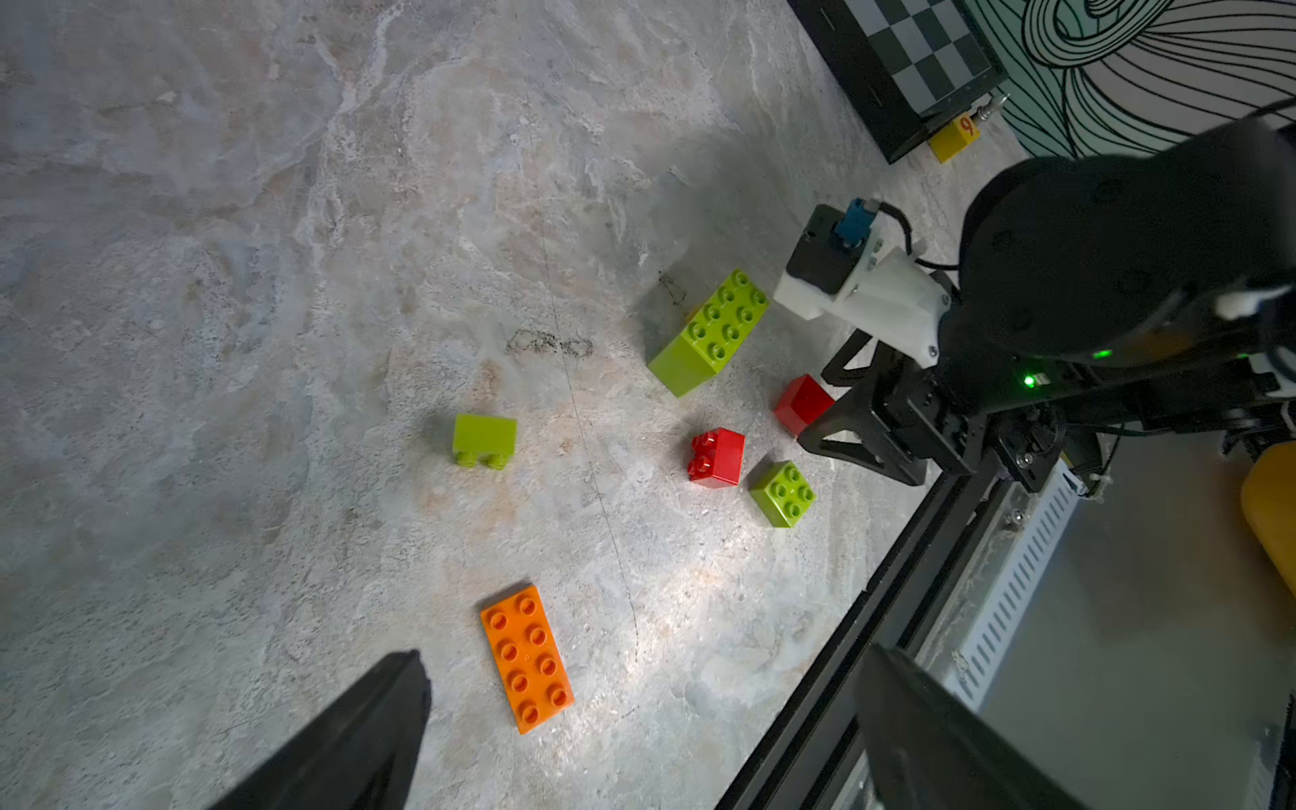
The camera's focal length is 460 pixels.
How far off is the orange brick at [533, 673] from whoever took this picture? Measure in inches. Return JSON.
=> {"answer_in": 9.8}
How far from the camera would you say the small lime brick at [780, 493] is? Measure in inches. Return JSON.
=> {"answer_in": 12.3}
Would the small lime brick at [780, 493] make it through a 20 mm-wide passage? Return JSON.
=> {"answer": false}
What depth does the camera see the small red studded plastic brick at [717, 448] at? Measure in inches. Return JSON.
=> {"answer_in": 11.4}
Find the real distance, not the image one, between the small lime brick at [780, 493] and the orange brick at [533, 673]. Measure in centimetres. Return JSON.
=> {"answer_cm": 18.6}
